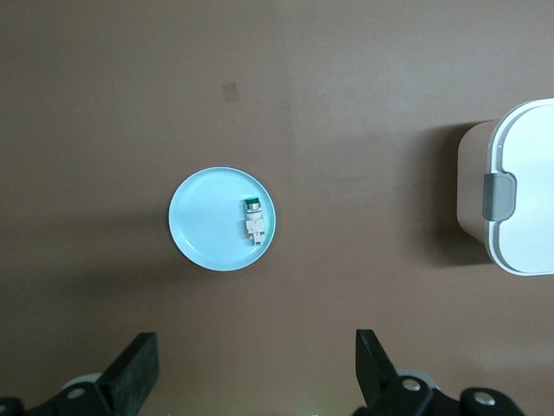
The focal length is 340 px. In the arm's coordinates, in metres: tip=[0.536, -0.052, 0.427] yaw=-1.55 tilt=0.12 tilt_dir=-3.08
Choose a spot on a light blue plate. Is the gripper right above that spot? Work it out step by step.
Light blue plate: pixel (206, 207)
Going straight down, the gripper lands at: (272, 195)
Offset right in the picture ≈ -0.116 m
Offset up in the picture ≈ -0.019 m
Picture right, in the arm's axes = (cos(yaw), sin(yaw)) = (cos(-1.55), sin(-1.55)) = (0.021, -1.000)
Picture up, in the arm's axes = (-sin(yaw), cos(yaw)) = (1.000, 0.021)
Move = offset right · picture right + offset up · picture up = -0.116 · (0.021, -1.000) + (-0.019) · (1.000, 0.021) = (-0.021, 0.116) m
Target = tip + move = (0.536, -0.052) + (-0.021, 0.116) = (0.515, 0.064) m
Length of the move = √((-0.021)² + 0.116²) = 0.118 m
Lined up (within 0.02 m)? 0.118 ≥ 0.02, so no
